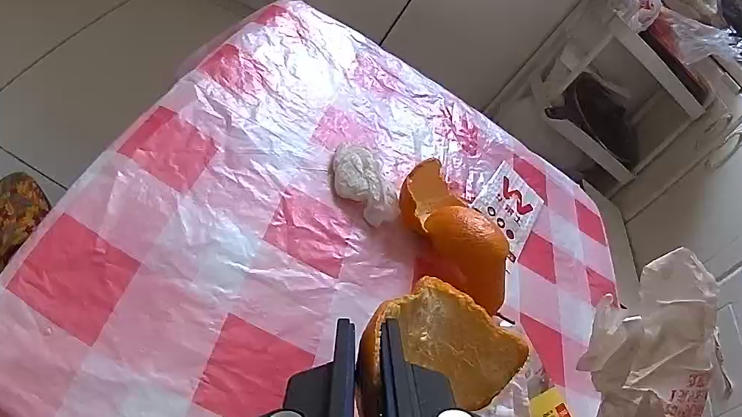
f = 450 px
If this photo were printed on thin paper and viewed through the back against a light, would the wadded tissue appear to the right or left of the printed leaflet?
Right
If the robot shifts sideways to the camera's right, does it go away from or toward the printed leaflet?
Toward
